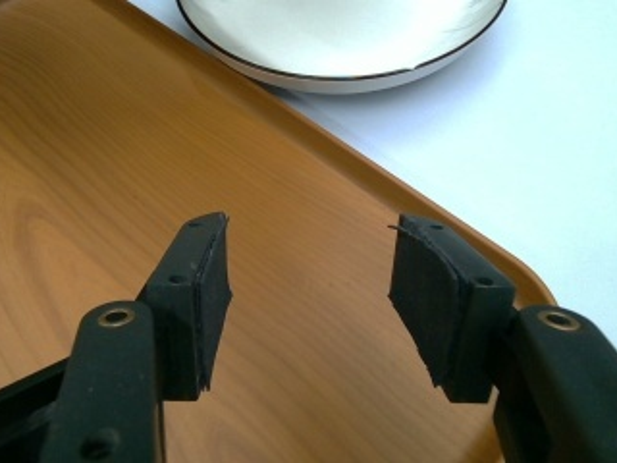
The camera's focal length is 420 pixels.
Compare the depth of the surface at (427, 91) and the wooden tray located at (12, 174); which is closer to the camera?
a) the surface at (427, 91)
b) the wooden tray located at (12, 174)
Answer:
b)
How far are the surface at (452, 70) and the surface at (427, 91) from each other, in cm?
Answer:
2.3 centimeters
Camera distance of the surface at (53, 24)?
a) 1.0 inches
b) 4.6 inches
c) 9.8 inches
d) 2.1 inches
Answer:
c)
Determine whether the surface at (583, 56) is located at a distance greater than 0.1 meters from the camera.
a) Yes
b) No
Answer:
a)
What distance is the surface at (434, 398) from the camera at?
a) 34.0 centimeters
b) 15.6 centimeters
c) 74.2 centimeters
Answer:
b)
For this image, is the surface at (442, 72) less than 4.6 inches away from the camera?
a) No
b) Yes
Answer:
a)
